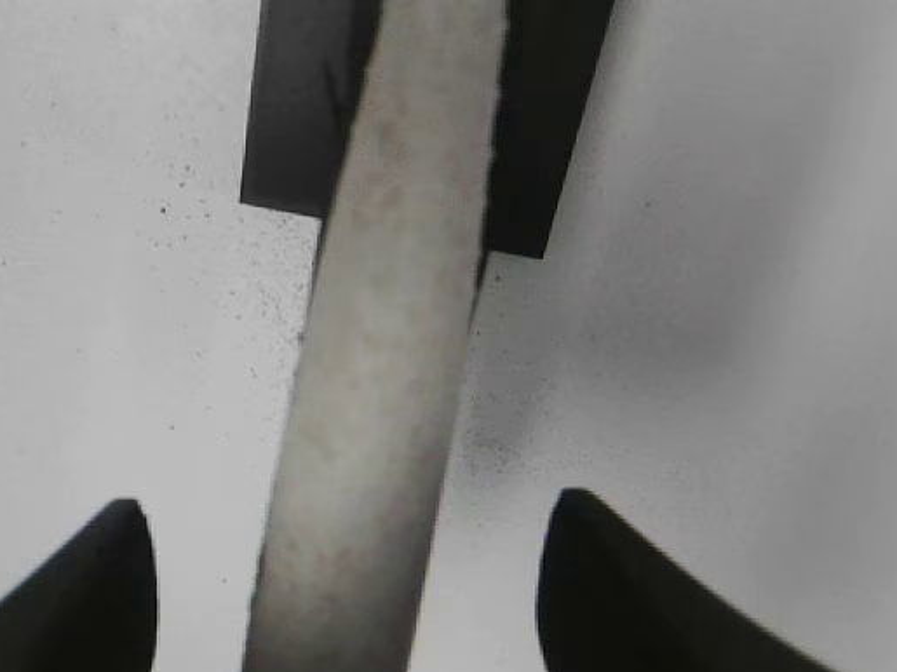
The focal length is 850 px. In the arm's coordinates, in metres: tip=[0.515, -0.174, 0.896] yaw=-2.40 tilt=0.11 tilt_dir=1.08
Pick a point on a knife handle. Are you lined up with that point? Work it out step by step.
Knife handle: pixel (380, 403)
Where the gripper would land: (350, 564)
Offset right in the image ≈ 0.005 m
Offset up in the image ≈ 0.039 m
Image right, in the arm's axes = (cos(yaw), sin(yaw)) = (cos(-2.40), sin(-2.40)) = (-0.737, -0.675)
Image up, in the arm's axes = (-sin(yaw), cos(yaw)) = (0.675, -0.737)
Move = offset right × image right + offset up × image up = 0.005 × (-0.737, -0.675) + 0.039 × (0.675, -0.737) = (0.023, -0.032) m
Target = tip + move = (0.515, -0.174) + (0.023, -0.032) = (0.538, -0.206) m
Distance to move = √(0.023² + (-0.032)²) = 0.039 m
Lined up (within 0.02 m)? 0.039 ≥ 0.02, so no
